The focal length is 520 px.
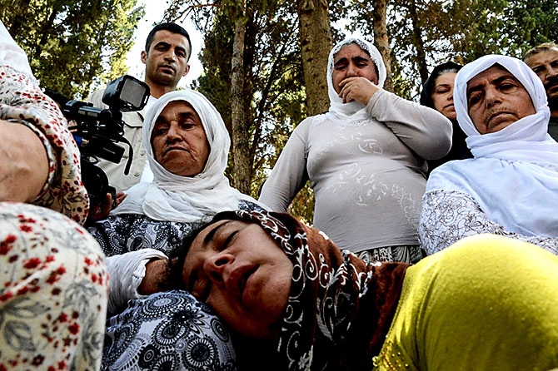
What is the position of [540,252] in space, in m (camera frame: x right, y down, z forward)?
(0.52, 0.13, 1.05)

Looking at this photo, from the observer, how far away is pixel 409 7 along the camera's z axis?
8750 mm

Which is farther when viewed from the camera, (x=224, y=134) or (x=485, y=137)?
(x=224, y=134)

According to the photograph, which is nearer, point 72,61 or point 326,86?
point 326,86

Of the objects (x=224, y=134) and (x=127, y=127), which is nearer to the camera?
(x=224, y=134)

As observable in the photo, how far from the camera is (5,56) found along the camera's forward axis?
4.26ft

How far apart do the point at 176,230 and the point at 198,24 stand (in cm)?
758

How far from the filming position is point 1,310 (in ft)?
2.00

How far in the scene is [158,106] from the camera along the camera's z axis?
285 cm

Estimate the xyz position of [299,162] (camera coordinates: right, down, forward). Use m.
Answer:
(0.11, -0.13, 2.87)

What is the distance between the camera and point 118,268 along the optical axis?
1.73 meters

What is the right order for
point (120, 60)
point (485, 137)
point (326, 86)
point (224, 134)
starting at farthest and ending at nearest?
point (120, 60) → point (326, 86) → point (224, 134) → point (485, 137)

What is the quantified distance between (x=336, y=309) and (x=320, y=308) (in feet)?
0.15

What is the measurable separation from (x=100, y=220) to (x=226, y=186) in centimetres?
71

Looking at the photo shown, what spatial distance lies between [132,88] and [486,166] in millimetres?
1628

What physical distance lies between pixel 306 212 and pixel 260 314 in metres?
8.78

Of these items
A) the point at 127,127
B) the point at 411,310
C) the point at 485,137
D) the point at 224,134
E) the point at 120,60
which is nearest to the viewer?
the point at 411,310

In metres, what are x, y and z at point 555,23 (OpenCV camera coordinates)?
(8.70, -5.09, 16.45)

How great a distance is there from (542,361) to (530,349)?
0.02 m

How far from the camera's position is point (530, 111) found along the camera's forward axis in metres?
2.44

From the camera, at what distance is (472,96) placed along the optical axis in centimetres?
257

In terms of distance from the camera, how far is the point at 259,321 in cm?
128

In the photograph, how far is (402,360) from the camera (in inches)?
42.2
